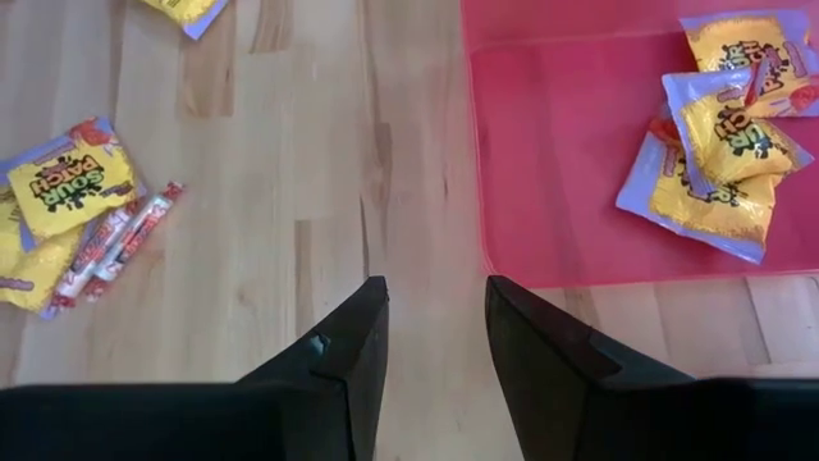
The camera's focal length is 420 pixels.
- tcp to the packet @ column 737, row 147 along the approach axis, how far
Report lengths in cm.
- 13.7 centimeters
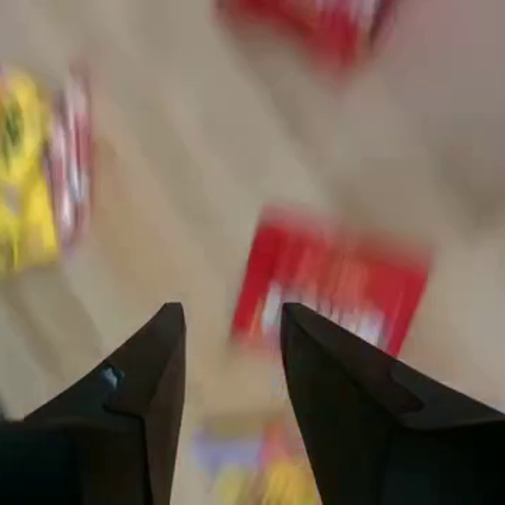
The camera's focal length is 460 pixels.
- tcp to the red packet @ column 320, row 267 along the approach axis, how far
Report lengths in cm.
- 11.0 centimeters
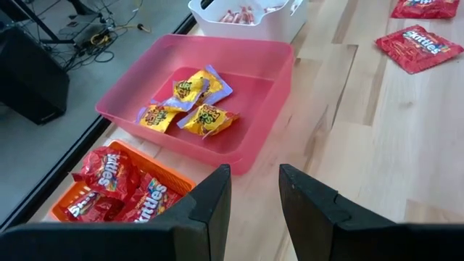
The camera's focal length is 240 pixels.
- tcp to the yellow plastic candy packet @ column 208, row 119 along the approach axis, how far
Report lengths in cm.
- 20.9 centimeters
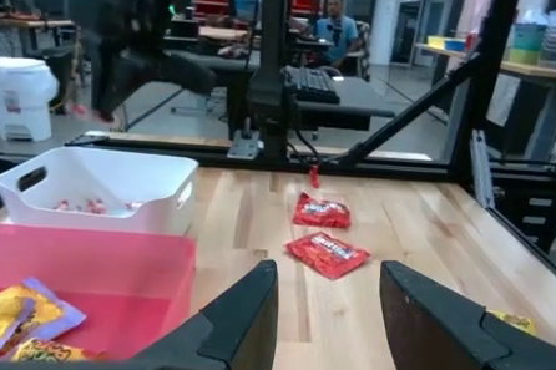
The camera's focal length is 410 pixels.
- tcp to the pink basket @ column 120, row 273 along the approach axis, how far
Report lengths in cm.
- 24.8 centimeters
